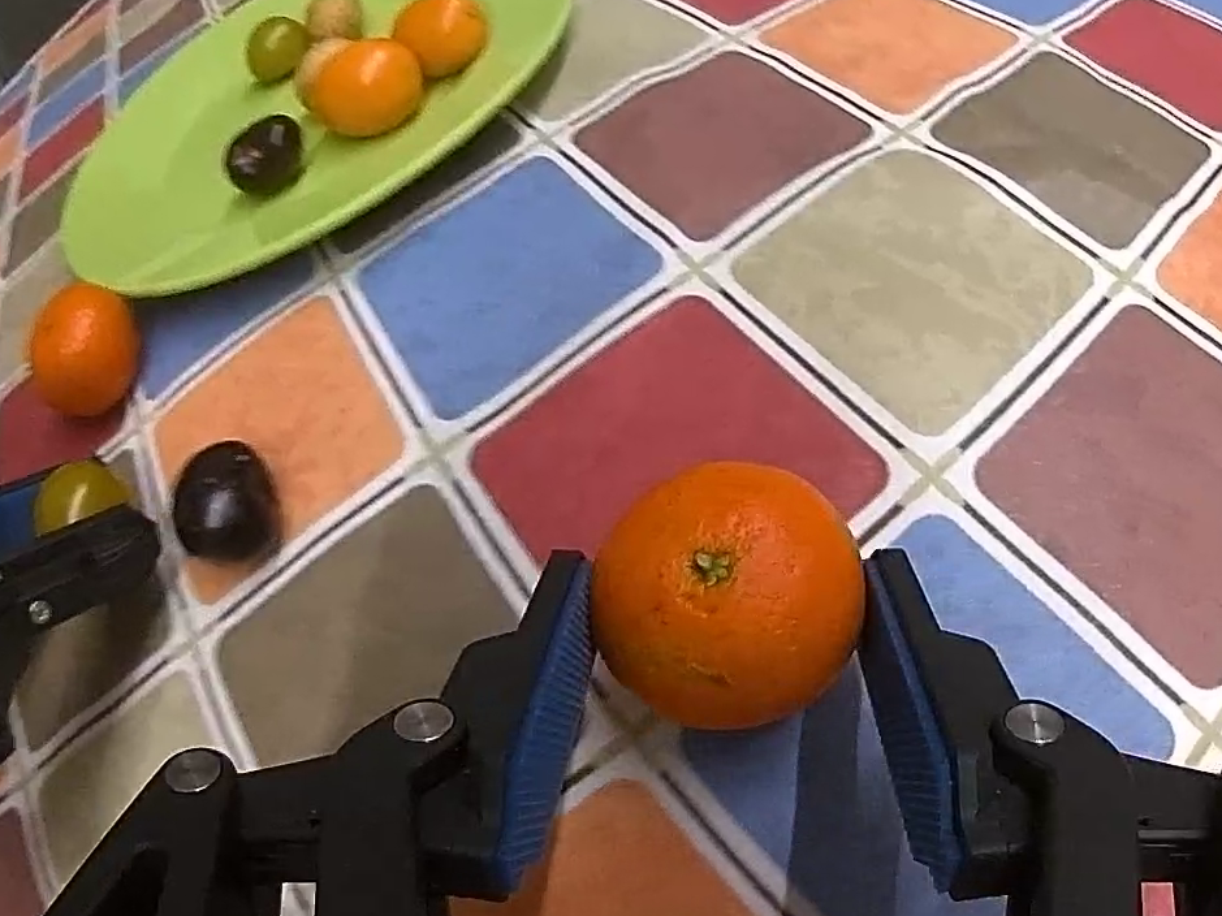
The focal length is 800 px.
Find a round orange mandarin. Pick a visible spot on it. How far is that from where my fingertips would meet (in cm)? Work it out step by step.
Where the fingertips would meet: at (734, 574), depth ≈ 12.9 cm
Round orange mandarin: at (729, 593), depth ≈ 10.2 cm
Ahead = object depth − fingertip depth = 10.2 − 12.9 = -2.7 cm
Right of the fingertips ≈ -0.1 cm
Down from the fingertips ≈ -0.5 cm
Total distance = √(ahead² + right² + down²) = √((-2.7)² + (-0.1)² + (-0.5)²) = 2.7 cm
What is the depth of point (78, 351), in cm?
17.3
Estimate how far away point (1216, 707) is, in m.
0.120
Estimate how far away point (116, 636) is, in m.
0.149
